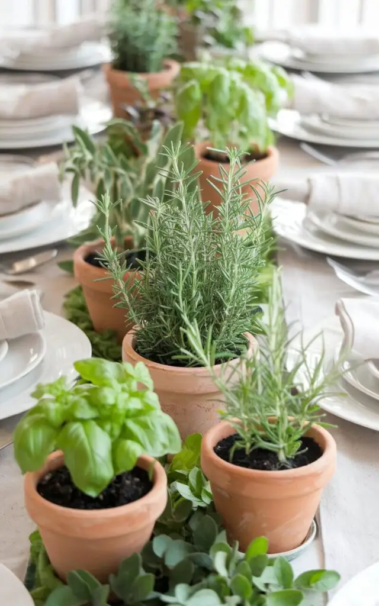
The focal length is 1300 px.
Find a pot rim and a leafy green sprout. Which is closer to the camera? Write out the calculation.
Pot rim: at (94, 512), depth ≈ 103.2 cm
Leafy green sprout: at (193, 266), depth ≈ 122.5 cm
Depths: 103.2 < 122.5
Closer to the camera: pot rim
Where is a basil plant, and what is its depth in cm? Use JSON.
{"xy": [96, 424], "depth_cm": 103.8}
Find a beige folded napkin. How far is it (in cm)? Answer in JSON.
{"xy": [360, 325], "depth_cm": 140.4}
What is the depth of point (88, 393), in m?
1.059
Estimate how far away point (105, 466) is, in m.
1.022
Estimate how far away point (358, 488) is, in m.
1.268
